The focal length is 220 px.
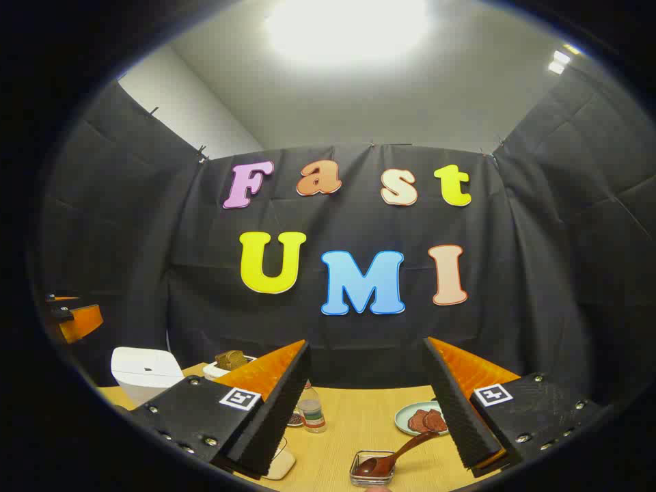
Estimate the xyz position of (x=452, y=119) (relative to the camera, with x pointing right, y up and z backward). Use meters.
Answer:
(1.402, 1.758, -1.907)

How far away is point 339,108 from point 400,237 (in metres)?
2.115

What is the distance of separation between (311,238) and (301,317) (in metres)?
0.431

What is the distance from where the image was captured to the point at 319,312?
0.969m

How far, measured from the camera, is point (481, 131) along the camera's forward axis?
1.932 m

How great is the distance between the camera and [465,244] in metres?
0.935

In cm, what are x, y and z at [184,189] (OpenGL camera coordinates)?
(-101.1, 43.1, -122.2)

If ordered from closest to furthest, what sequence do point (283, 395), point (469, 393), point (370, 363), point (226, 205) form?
point (469, 393)
point (283, 395)
point (370, 363)
point (226, 205)

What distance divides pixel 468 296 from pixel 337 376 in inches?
30.06

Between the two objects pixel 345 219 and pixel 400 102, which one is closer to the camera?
pixel 345 219

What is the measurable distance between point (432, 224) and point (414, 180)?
0.316 meters

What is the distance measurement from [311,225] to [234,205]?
50.5 centimetres

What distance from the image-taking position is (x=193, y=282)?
3.452ft

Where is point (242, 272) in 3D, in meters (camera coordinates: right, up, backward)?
(-0.433, -0.150, -1.043)

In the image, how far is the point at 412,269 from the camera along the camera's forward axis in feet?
3.190

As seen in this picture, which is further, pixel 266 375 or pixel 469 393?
pixel 266 375

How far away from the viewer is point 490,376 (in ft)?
0.230

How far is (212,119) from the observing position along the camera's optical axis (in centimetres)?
182.7

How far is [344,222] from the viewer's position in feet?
3.527

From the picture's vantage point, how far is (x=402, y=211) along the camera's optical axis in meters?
1.066

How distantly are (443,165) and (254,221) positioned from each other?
1.153 metres

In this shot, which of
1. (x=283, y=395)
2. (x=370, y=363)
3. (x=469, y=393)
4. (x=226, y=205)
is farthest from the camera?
(x=226, y=205)
